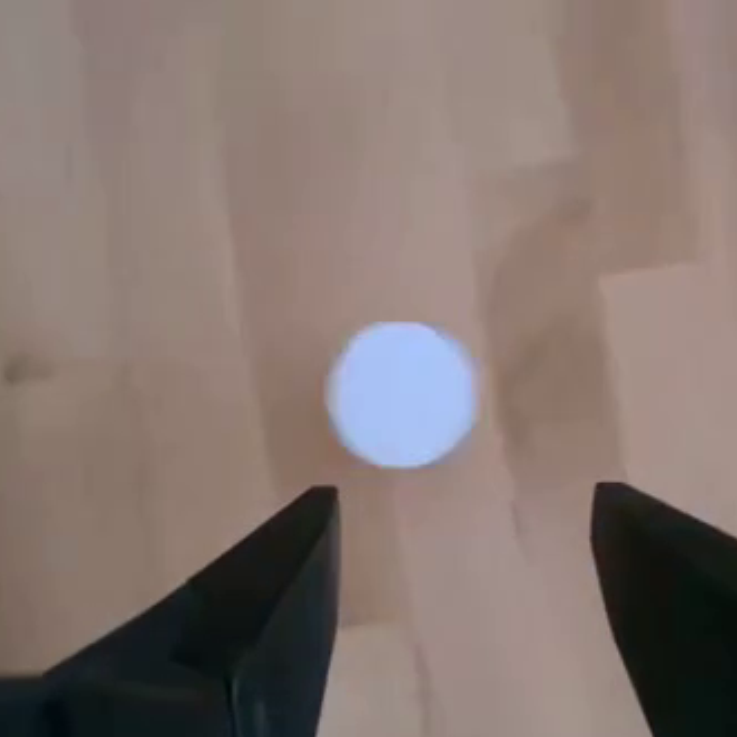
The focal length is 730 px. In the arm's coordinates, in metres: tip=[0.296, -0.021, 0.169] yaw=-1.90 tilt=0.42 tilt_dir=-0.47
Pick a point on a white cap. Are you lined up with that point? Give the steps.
White cap: at (403, 398)
Going straight down, the gripper lands at: (400, 474)
Offset right in the picture ≈ -0.003 m
Offset up in the picture ≈ 0.025 m
Picture right, in the arm's axes = (cos(yaw), sin(yaw)) = (cos(-1.90), sin(-1.90)) = (-0.323, -0.946)
Picture up, in the arm's axes = (-sin(yaw), cos(yaw)) = (0.946, -0.323)
Move = offset right * picture right + offset up * picture up = -0.003 * (-0.323, -0.946) + 0.025 * (0.946, -0.323) = (0.025, -0.005) m
Goal = tip + move = (0.296, -0.021) + (0.025, -0.005) = (0.321, -0.026) m
Length of the move = sqrt(0.025^2 + (-0.005)^2) = 0.025 m
Lined up (within 0.02 m)? 0.025 >= 0.02, so no
